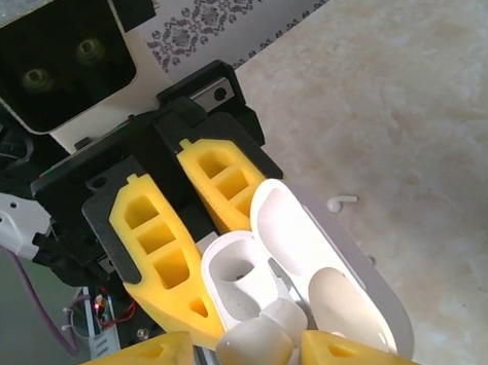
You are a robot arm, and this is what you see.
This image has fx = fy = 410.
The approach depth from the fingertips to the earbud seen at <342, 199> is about 32.7cm.
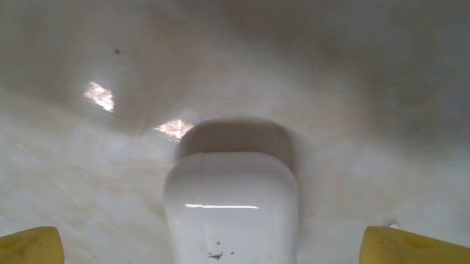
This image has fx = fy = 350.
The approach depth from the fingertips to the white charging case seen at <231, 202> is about 1.6cm.
